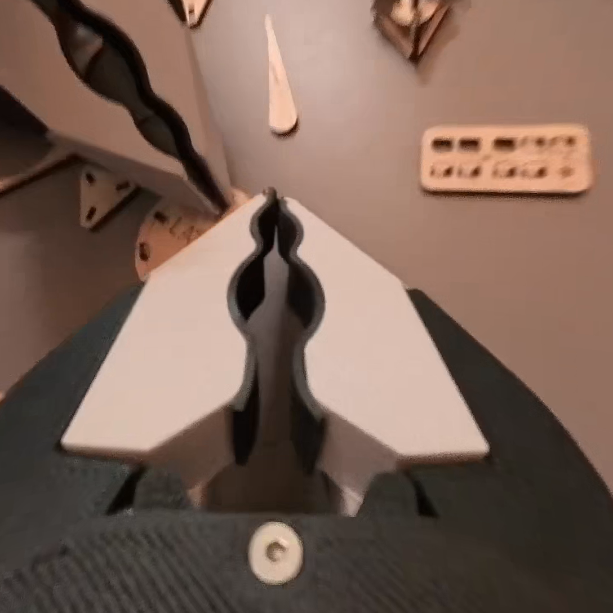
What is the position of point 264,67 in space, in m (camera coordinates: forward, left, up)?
(0.185, 0.019, 0.106)

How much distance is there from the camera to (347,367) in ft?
0.26

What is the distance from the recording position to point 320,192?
170 mm

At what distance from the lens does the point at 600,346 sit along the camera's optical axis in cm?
14.6

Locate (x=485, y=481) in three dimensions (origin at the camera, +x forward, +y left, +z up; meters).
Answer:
(0.067, -0.023, -0.022)

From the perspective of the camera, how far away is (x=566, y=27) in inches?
6.47

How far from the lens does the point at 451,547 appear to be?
0.184 feet

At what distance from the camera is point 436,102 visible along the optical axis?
16.8 centimetres

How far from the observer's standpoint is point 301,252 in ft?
0.34

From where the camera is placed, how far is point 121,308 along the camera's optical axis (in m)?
0.09

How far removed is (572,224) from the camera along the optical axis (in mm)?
153

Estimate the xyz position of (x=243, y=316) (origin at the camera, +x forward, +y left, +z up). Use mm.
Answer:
(104, 15, -1)
